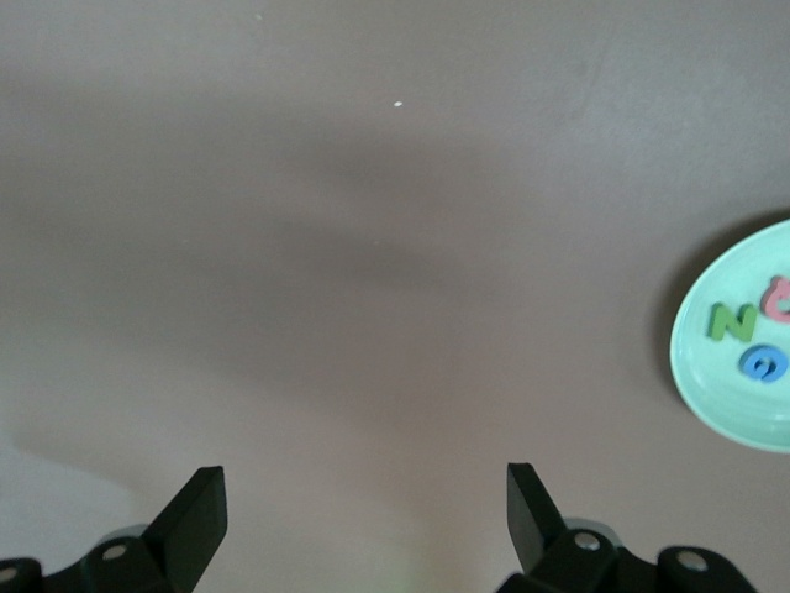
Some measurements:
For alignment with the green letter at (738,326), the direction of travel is right.
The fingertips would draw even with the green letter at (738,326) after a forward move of 21.7cm.
